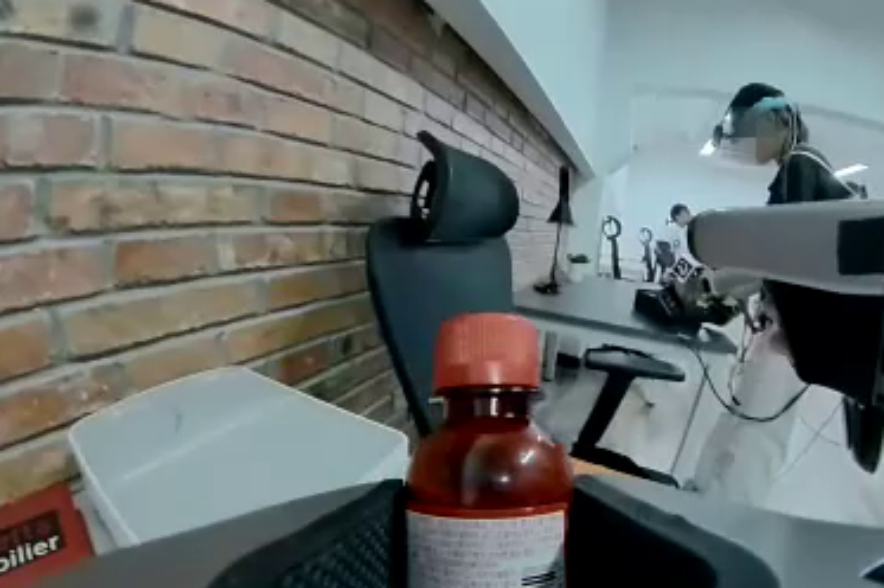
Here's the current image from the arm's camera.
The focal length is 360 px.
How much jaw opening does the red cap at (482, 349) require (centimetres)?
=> Approximately 1.8 cm.
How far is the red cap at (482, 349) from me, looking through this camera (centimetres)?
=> Roughly 8.7 cm from the viewpoint.
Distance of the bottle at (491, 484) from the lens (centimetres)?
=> It's 7.1 cm away.
